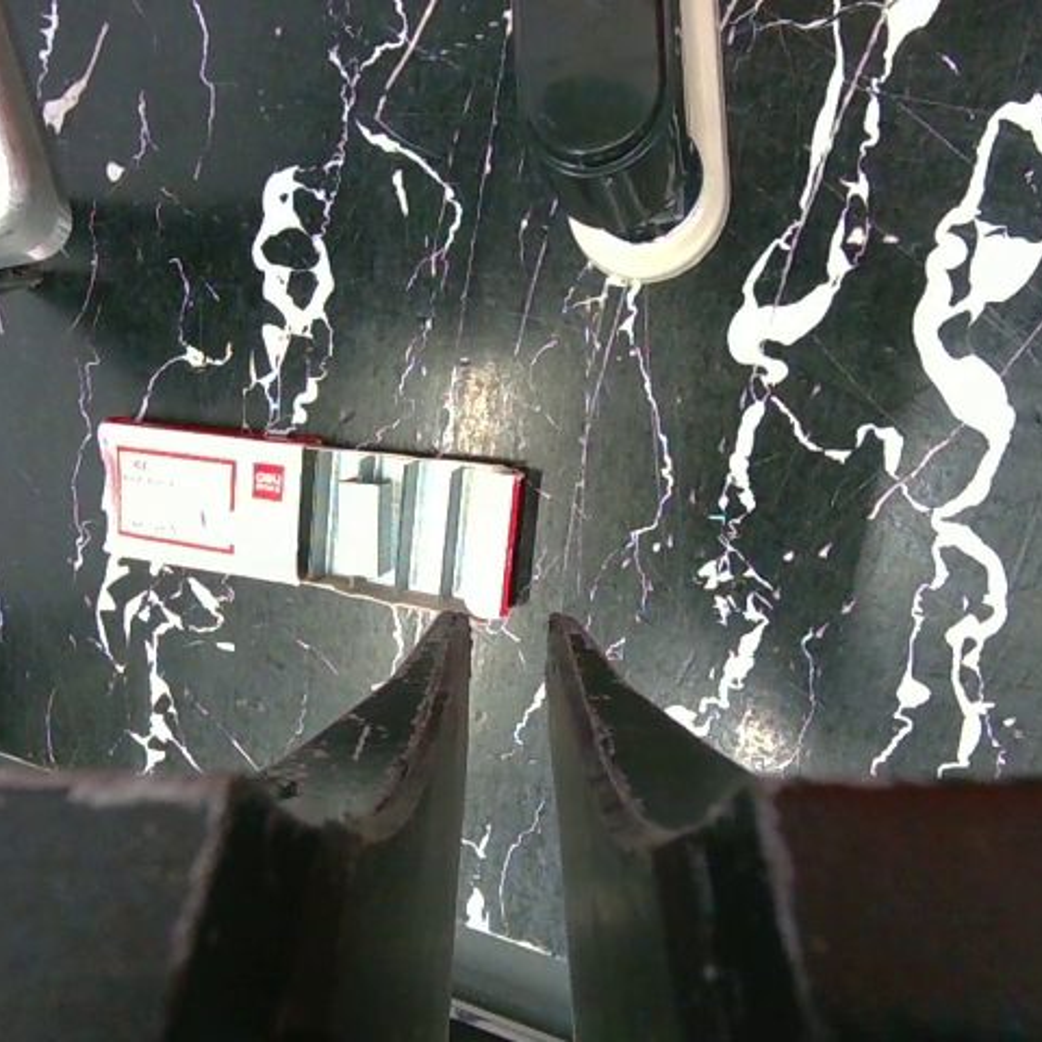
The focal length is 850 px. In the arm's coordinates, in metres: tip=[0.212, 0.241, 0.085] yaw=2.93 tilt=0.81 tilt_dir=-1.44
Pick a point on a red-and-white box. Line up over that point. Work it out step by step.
Red-and-white box: pixel (313, 524)
Going straight down, the gripper lands at: (611, 573)
Error right in the picture: about -0.080 m
Error up in the picture: about 0.012 m
Picture right, in the arm's axes = (cos(yaw), sin(yaw)) = (cos(2.93), sin(2.93)) = (-0.978, 0.210)
Picture up, in the arm's axes = (-sin(yaw), cos(yaw)) = (-0.210, -0.978)
Move = error right * picture right + error up * picture up = -0.080 * (-0.978, 0.210) + 0.012 * (-0.210, -0.978) = (0.076, -0.029) m
Goal = tip + move = (0.212, 0.241) + (0.076, -0.029) = (0.288, 0.212) m
Length of the move = sqrt(0.076^2 + (-0.029)^2) = 0.081 m
Lined up before moving (within 0.02 m)? 0.081 >= 0.02, so no
